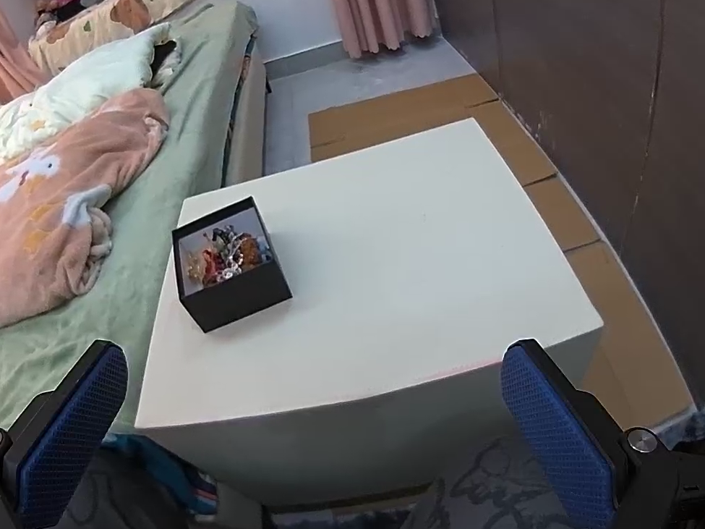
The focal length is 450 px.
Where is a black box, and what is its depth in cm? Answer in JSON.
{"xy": [218, 250], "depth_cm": 48.2}
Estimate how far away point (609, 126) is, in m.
0.737
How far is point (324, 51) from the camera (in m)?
1.940
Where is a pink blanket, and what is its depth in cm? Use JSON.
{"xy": [22, 239], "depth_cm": 55.4}
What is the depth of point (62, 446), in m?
0.075
